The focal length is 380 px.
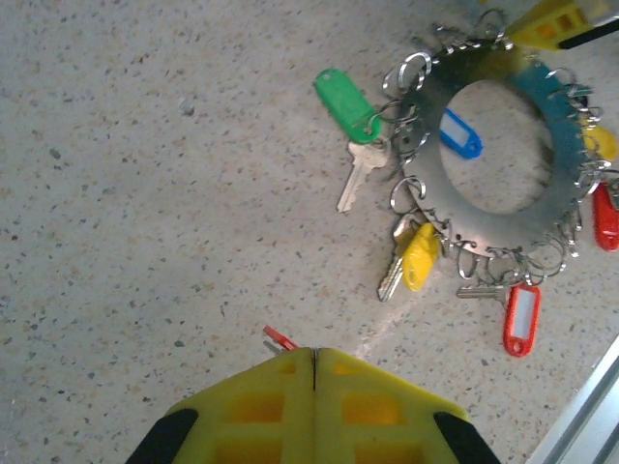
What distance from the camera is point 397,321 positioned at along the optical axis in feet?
0.695

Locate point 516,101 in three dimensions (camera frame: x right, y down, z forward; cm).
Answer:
(14.2, -8.8, 25.5)

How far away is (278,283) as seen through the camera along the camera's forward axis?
19.5 cm

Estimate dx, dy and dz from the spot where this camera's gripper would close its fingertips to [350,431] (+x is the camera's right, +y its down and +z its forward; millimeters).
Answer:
(5, -3, -35)

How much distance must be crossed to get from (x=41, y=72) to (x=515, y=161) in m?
0.274

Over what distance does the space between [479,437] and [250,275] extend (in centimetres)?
14.6

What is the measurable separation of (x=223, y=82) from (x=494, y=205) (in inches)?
7.09

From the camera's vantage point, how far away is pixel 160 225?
0.596ft

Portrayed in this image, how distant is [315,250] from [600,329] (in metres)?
0.209

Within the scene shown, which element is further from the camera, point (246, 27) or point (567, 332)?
point (567, 332)

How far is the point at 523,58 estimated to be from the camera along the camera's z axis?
0.820ft

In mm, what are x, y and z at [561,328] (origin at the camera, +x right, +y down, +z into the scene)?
(166, 64, 245)

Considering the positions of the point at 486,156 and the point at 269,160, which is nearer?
the point at 269,160

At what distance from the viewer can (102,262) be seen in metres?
0.173

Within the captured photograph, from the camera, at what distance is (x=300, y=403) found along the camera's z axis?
6.5cm

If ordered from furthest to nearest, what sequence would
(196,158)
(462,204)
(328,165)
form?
(462,204)
(328,165)
(196,158)

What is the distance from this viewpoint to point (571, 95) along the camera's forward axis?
0.848 ft

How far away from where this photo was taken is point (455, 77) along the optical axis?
0.234m

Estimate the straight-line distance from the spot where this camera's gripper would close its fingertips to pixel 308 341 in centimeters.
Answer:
10.6

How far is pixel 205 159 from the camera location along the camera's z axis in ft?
0.627

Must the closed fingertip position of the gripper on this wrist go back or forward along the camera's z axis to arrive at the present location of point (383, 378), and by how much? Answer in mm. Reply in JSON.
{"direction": "back", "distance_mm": 19}

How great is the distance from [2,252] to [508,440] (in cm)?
28.6

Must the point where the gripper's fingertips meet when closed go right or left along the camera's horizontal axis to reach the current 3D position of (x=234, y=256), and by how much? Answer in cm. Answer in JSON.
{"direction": "left", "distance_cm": 3.9}

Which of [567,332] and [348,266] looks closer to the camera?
[348,266]

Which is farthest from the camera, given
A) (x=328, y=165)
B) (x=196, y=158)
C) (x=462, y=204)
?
(x=462, y=204)

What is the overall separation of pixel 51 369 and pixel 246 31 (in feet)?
0.629

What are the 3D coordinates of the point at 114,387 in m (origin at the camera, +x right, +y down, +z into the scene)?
(-0.088, 0.070, 0.168)
